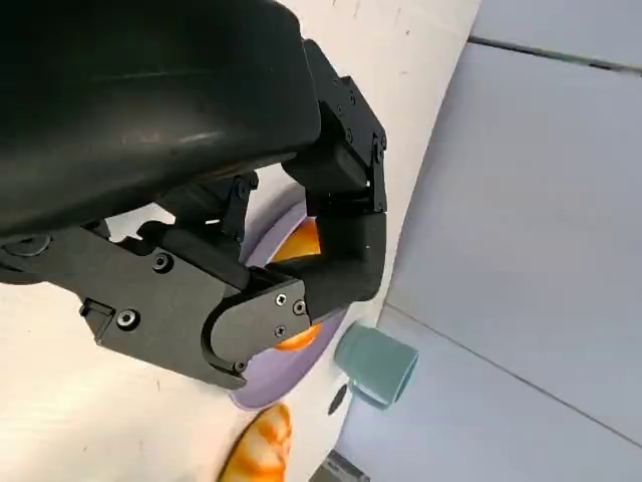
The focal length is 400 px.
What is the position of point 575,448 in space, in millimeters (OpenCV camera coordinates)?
(330, 274, 518)

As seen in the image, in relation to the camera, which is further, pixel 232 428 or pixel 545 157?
pixel 545 157

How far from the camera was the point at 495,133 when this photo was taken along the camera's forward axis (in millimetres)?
479

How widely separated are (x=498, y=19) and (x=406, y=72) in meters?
0.170

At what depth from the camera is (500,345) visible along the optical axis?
54.8cm

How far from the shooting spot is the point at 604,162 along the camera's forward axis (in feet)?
1.368

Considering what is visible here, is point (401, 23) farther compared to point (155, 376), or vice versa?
point (401, 23)

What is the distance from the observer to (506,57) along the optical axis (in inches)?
17.72

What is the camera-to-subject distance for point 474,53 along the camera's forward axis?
46.9 cm

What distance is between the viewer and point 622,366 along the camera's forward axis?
0.459 meters

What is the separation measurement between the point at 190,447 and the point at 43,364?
18.6 centimetres

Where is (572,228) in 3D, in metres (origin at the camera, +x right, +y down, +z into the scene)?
(0.284, -0.016, 0.453)

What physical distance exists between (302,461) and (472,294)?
1.314 feet

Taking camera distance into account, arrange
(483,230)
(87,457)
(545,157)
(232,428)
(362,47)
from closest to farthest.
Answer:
1. (87,457)
2. (362,47)
3. (232,428)
4. (545,157)
5. (483,230)

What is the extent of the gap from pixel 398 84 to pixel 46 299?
32.4 cm

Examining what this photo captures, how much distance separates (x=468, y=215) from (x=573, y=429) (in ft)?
1.027

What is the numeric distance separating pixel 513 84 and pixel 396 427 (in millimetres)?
592

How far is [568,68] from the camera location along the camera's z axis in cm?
41.5

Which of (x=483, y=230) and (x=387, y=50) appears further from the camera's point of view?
(x=483, y=230)

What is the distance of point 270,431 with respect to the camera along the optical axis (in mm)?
401

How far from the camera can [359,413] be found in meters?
0.772

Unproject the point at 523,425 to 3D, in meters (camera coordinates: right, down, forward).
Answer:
(0.280, 0.261, 0.556)

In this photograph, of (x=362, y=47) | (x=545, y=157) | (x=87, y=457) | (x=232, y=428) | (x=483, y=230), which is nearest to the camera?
(x=87, y=457)
